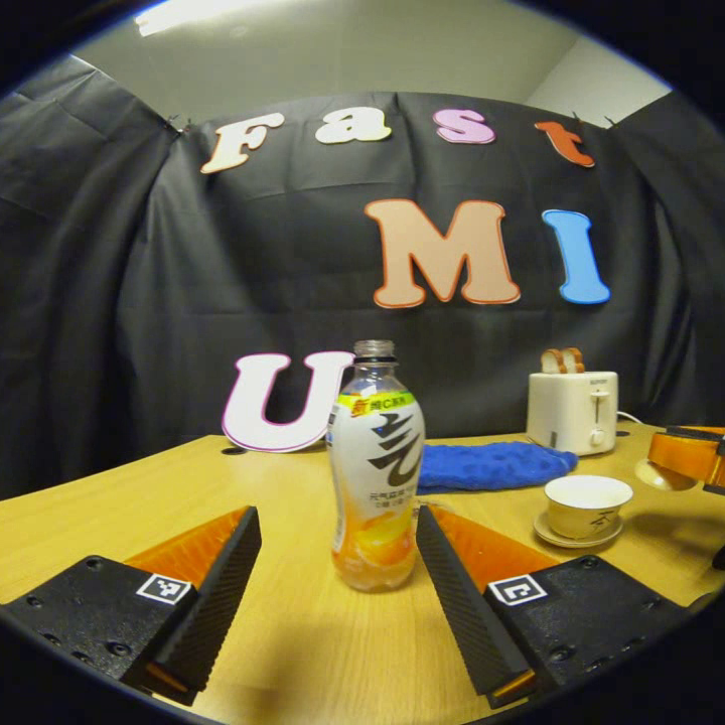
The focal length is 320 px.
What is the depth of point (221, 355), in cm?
87.1
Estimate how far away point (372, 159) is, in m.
0.752
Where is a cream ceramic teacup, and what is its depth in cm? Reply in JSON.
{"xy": [586, 496], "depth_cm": 22.9}
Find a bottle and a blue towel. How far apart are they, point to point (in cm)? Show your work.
Bottle: pixel (376, 436), depth ≈ 18.5 cm
Blue towel: pixel (491, 466), depth ≈ 42.7 cm
Gap across the image ≈ 23.1 cm
Depth gap = 42.7 - 18.5 = 24.2 cm
Distance = sqrt(gap across the image^2 + depth gap^2) = sqrt(23.1^2 + 24.2^2) = 33.5 cm
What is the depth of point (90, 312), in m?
0.652
